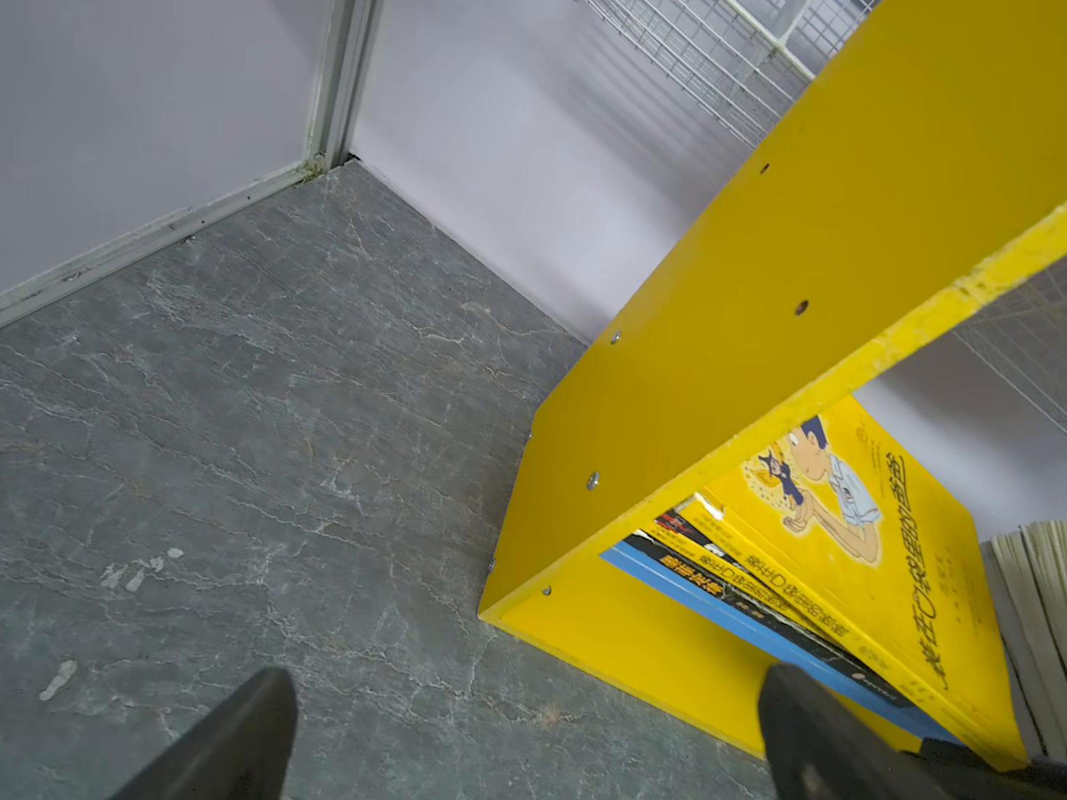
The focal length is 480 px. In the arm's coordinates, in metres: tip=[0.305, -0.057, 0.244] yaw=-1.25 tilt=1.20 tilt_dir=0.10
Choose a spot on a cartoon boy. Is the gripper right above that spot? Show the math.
Cartoon boy: at (850, 526)
Where the gripper would land: (296, 781)
Gap right in the picture ≈ 0.212 m
Gap up in the picture ≈ 0.097 m
Picture right, in the arm's axes = (cos(yaw), sin(yaw)) = (cos(-1.25), sin(-1.25)) = (0.315, -0.949)
Picture up, in the arm's axes = (-sin(yaw), cos(yaw)) = (0.949, 0.315)
Move = gap right × picture right + gap up × picture up = 0.212 × (0.315, -0.949) + 0.097 × (0.949, 0.315) = (0.159, -0.171) m
Goal = tip + move = (0.305, -0.057) + (0.159, -0.171) = (0.464, -0.228) m
Length of the move = √(0.159² + (-0.171)²) = 0.233 m
Lined up (within 0.02 m)? 0.233 ≥ 0.02, so no
